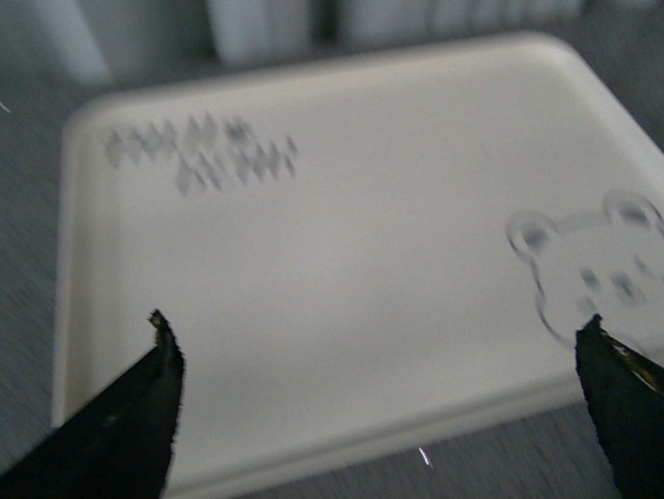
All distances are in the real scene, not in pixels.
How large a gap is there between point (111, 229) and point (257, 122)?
0.132m

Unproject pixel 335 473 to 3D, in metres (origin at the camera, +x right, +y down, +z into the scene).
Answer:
(0.002, 0.102, 0.230)

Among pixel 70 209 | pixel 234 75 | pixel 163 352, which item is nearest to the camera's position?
pixel 163 352

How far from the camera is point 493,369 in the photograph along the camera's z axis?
0.858 feet

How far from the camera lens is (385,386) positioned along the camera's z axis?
25.4 centimetres

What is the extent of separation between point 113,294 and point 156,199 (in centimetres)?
7.5

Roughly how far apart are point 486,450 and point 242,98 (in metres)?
0.295

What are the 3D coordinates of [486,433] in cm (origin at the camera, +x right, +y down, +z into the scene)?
(7.4, 8.9, 24.4)

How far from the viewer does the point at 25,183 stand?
0.333m

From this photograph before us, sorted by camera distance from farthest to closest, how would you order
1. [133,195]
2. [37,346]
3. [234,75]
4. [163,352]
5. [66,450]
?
[234,75]
[133,195]
[37,346]
[163,352]
[66,450]

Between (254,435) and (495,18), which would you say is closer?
(254,435)

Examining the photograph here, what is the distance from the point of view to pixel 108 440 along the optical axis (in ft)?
0.227

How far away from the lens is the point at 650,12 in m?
0.479

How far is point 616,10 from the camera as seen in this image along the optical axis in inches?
18.71

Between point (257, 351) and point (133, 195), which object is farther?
point (133, 195)

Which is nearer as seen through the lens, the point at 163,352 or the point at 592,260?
the point at 163,352

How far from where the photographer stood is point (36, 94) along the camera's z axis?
1.271 ft

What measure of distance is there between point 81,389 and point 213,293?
0.081 meters

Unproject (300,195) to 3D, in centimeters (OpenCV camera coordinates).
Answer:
(-2.1, -3.6, 33.4)

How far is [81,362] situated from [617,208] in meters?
0.336

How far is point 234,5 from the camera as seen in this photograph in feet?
1.211

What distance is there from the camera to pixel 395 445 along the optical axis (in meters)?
0.238

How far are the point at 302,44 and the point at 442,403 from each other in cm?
30.5
